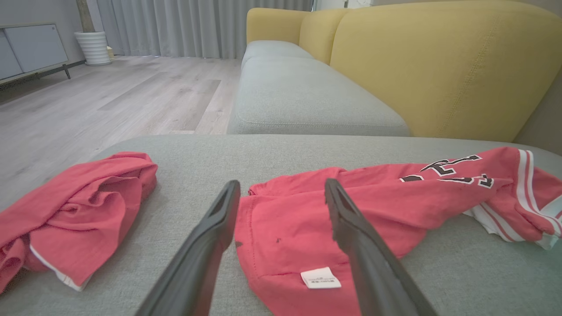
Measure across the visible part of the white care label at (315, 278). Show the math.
Physical span ≈ 2.8 cm
Edge pixels: (302, 279), (335, 277)
Span in pixels = sqrt((335 - 302)^2 + (279 - 277)^2) = 33 px
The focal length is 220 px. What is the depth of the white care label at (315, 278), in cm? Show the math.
Depth = focal length * physical span / span in pixels = 220 * 2.8 / 33 = 18.7 cm
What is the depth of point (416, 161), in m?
0.376
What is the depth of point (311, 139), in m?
0.456
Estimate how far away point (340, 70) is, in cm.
134.6
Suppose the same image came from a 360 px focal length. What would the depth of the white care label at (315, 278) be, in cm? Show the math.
Depth = focal length * physical span / span in pixels = 360 * 2.8 / 33 = 30.5 cm
